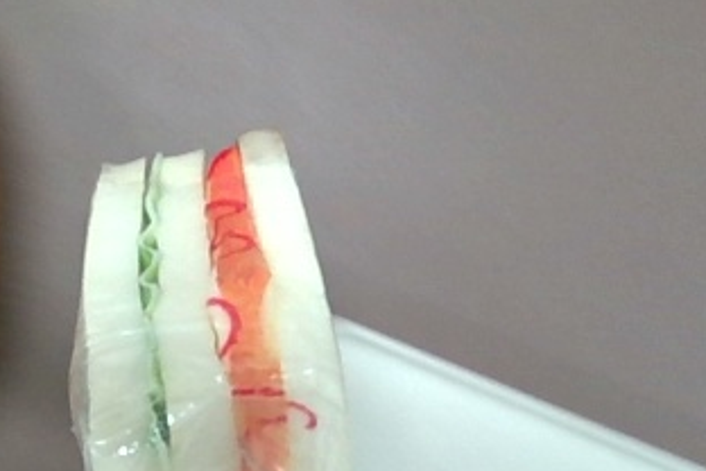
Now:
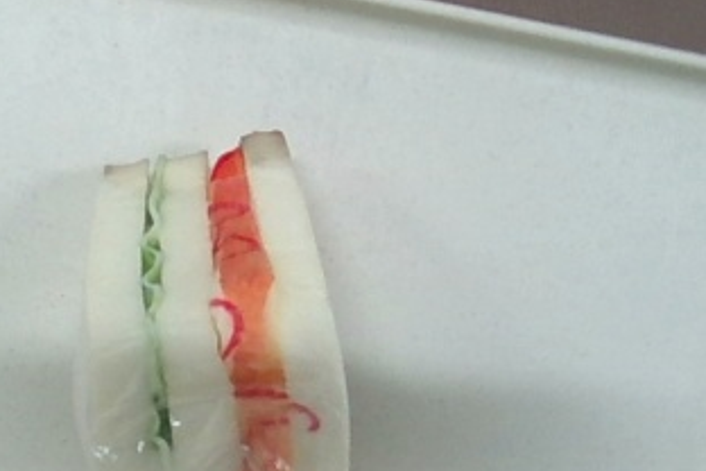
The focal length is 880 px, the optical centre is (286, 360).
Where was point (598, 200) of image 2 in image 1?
out of view
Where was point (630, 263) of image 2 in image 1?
out of view
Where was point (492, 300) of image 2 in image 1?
out of view
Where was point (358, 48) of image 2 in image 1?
out of view
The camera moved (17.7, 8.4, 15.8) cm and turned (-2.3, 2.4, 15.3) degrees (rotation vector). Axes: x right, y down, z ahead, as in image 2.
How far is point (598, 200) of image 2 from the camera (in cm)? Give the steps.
Same point in image 1: out of view, so can't triangulate
Depth ≈ 25.3 cm
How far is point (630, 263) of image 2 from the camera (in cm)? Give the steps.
Same point in image 1: out of view, so can't triangulate
Depth ≈ 25.8 cm
